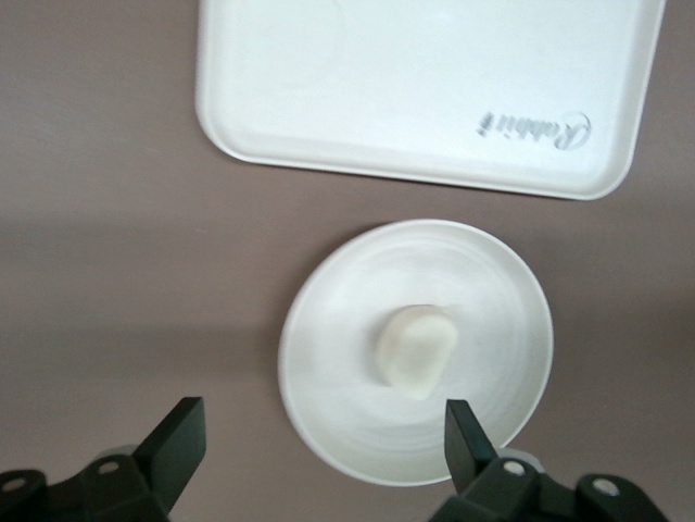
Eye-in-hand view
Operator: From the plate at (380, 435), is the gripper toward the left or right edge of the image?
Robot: left
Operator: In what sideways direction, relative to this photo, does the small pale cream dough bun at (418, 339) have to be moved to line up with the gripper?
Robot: left
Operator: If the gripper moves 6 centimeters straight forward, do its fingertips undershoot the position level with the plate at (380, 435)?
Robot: Yep.
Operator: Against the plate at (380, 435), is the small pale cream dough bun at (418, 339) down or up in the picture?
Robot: up
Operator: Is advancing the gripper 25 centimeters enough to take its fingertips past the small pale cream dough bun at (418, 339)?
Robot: Yep.
